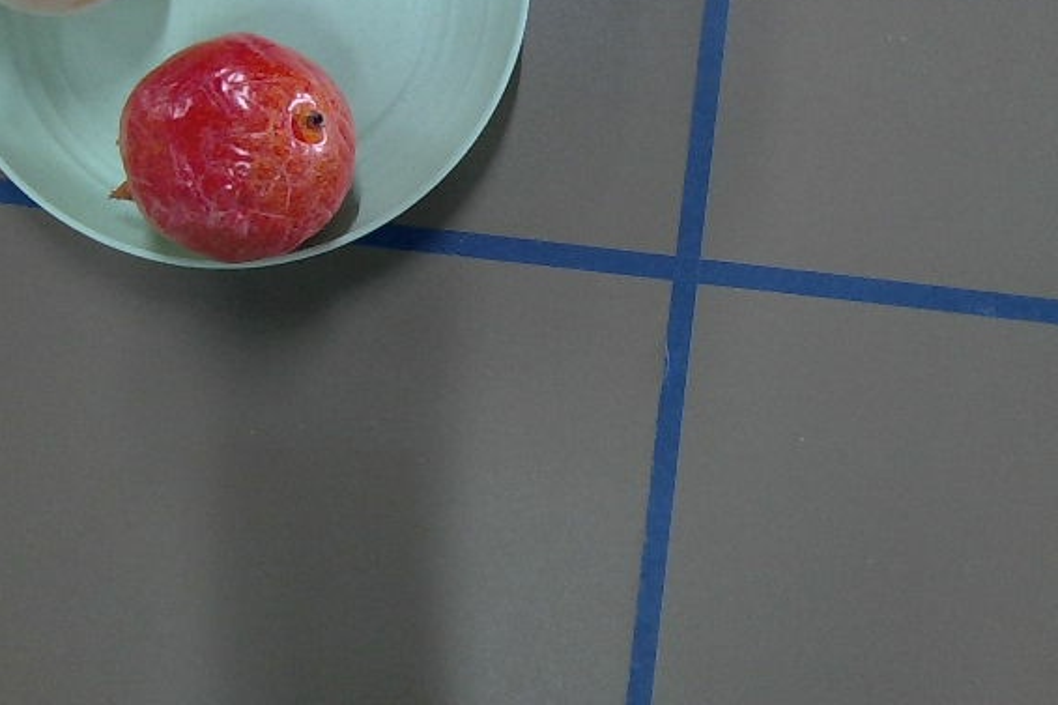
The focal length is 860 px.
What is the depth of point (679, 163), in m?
0.359
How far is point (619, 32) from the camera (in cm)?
36.0
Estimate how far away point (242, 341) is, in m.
0.355
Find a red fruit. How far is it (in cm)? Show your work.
Pixel: (236, 135)
Edges: (130, 94), (343, 200)
Size in pixels = √((343 - 130)² + (200 - 94)²) = 238 px
Physical size ≈ 7.8 cm
Distance = focal length · physical size / size in pixels = 860 · 7.8 / 238 = 28.2 cm
